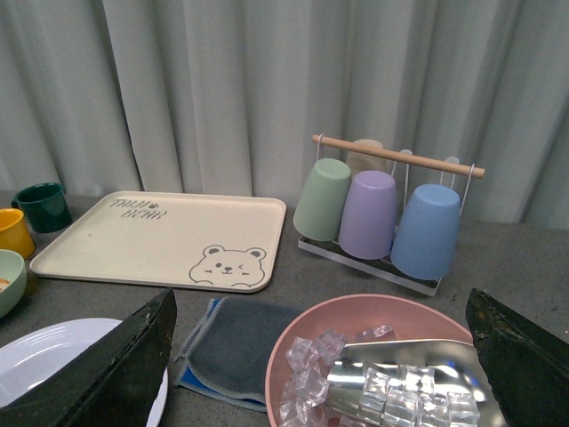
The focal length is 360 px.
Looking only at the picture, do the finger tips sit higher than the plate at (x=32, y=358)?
yes
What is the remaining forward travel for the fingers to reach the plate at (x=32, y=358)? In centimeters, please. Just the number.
18.6
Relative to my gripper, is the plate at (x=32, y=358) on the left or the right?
left
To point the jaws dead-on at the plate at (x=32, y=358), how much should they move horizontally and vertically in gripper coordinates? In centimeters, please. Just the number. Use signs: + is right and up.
-29.3, -26.4
